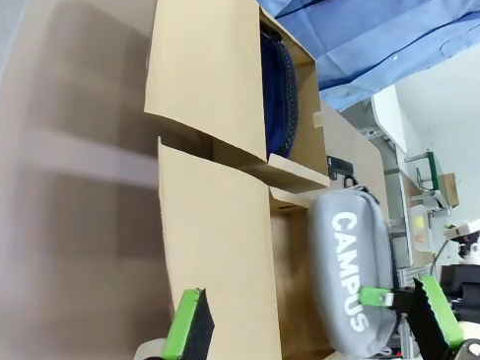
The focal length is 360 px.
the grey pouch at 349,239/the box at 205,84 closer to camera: box
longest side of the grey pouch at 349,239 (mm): 206
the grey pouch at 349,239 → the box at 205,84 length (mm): 242
